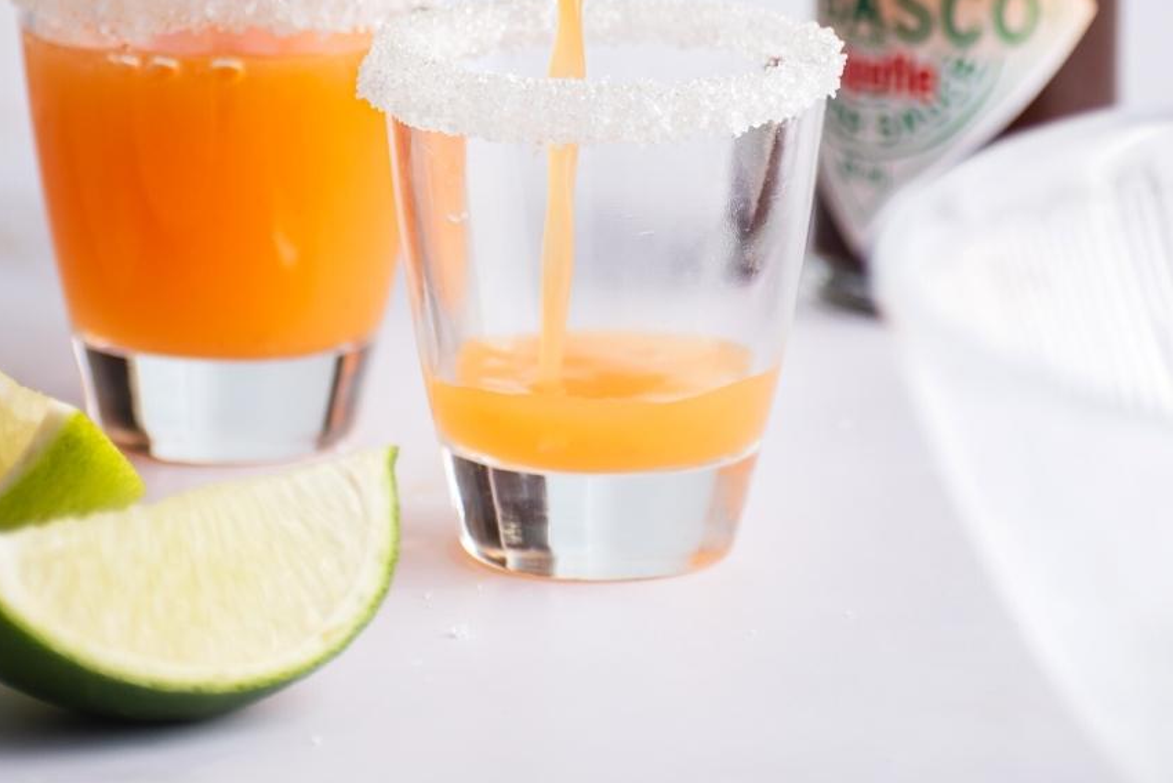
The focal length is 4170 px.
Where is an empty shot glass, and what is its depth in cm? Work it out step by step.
Pixel: (600, 267)
Edge pixels: (596, 577), (609, 2)
Apparent size = √((609 − 596)² + (577 − 2)²) = 575 px
Physical size ≈ 6.3 cm
Depth = focal length × physical size / apparent size = 4170 × 6.3 / 575 = 45.7 cm
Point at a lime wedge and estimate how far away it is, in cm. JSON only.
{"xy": [178, 594], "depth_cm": 41.9}
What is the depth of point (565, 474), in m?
0.457
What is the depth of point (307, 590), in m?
0.426
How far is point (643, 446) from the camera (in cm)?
45.5
